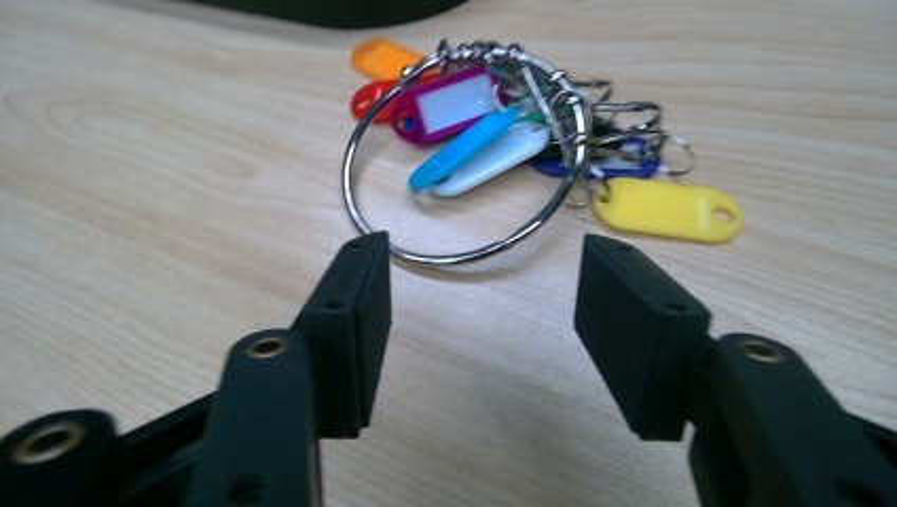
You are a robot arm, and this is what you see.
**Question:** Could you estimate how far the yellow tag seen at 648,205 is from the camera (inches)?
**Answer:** 6.1 in

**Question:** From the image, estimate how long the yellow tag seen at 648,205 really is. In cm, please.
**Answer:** 4.7 cm

